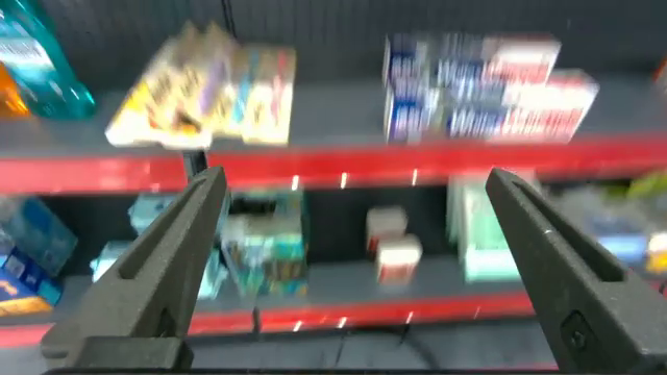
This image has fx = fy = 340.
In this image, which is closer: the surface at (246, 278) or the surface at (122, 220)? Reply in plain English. That's the surface at (246, 278).
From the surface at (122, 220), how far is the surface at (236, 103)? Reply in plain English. That's roughly 0.498 metres.
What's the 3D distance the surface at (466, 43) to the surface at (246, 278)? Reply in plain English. Roughly 0.525 metres in a straight line.
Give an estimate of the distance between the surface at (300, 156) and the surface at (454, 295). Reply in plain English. approx 0.488 metres
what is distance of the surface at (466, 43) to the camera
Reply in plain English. 0.462 metres from the camera.
